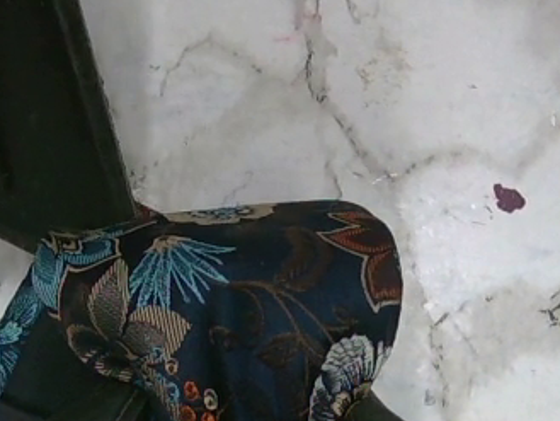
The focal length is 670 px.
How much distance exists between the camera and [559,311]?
180 mm

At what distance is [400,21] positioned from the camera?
0.20 metres

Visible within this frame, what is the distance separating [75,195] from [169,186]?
0.122 ft

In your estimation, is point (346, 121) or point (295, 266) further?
point (346, 121)

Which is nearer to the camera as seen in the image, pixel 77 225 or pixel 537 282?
pixel 77 225

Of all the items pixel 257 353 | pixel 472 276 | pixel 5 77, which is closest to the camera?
pixel 257 353

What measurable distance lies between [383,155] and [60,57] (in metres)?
0.09

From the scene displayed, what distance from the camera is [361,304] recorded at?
0.10 metres

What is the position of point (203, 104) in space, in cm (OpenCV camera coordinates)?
(-2.1, -2.8, 18.3)

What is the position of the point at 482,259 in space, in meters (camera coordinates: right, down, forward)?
(0.055, 0.014, 0.181)

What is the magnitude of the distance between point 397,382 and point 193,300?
8.7 centimetres

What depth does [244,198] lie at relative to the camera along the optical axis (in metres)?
0.18

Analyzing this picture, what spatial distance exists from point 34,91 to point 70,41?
14mm

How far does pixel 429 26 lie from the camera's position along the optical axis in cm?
20.0

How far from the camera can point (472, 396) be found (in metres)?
0.17

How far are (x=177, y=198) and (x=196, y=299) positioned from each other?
7.8cm

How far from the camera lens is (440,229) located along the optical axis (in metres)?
0.18

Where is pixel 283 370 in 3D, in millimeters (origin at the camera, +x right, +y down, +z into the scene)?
(0, 24, 96)

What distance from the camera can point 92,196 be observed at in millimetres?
142

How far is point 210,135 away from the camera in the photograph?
181 mm

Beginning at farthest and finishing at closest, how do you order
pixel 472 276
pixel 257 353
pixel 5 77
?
pixel 472 276, pixel 5 77, pixel 257 353

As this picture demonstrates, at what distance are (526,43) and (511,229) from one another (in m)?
0.06

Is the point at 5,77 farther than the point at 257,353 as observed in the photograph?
Yes
